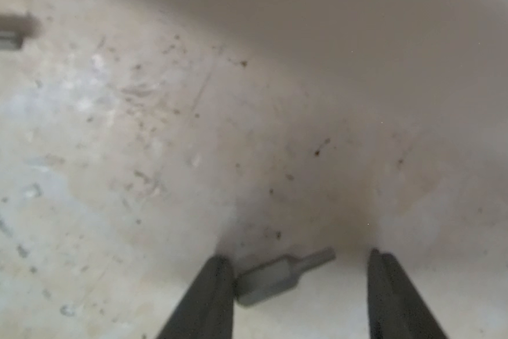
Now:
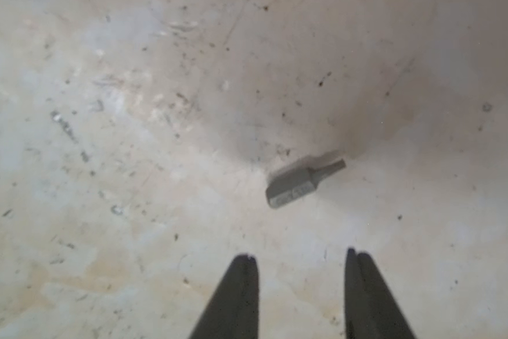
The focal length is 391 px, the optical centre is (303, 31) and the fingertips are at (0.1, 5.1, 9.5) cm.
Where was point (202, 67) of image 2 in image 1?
[165, 138]
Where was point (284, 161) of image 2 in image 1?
[274, 245]
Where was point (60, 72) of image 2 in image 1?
out of view
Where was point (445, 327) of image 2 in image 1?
out of view
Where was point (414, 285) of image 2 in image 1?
out of view
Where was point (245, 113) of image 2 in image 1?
[223, 191]
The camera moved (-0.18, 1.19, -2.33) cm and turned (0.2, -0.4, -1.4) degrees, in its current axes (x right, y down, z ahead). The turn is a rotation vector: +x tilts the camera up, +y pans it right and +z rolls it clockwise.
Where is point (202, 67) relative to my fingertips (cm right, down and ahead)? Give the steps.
Same point in image 1: (165, 138)
Lens distortion: small
Corrected for the turn = (165, 138) rotated by (-0.2, 0.4, 1.4) degrees = (165, 136)
Disparity in y = 136 - 67 = 69 px
Pixels from centre = 136 - 31 = 105 px
Depth = (focal length × move down - pixels from centre × move ahead) / disparity = (391 × 1.19 - 105 × (-2.33)) / 69 = (465.29 - (-244.65)) / 69 = 709.94 / 69 = 10.3 cm
Right of the camera = (x - centre x) × depth / focal length = (202 - 303) × 10.3 / 391 = -2.7 cm
Down from the camera = (y - centre y) × depth / focal length = (67 - 31) × 10.3 / 391 = 0.9 cm
Offset = (right, down, depth) - fingertips = (-2.7, 0.9, 10.3) - (0.1, 5.1, 9.5) = (-2.8, -4.2, 0.8) cm
Between the fingers? no
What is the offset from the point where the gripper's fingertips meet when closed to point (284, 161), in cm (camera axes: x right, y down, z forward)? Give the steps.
Same point in image 1: (274, 245)
Lens distortion: small
Corrected for the turn = (274, 245) rotated by (-0.2, 0.4, 1.4) degrees = (271, 246)
Disparity in y = 246 - 161 = 85 px
Pixels from centre = 246 - 31 = 215 px
Depth = (focal length × move down - pixels from centre × move ahead) / disparity = (391 × 1.19 - 215 × (-2.33)) / 85 = (465.29 - (-500.95)) / 85 = 966.24 / 85 = 11.4 cm
Right of the camera ≈ -0.6 cm
Down from the camera ≈ 3.5 cm
Offset = (right, down, depth) - fingertips = (-0.6, 3.5, 11.4) - (0.1, 5.1, 9.5) = (-0.7, -1.6, 1.9) cm
Between the fingers? no
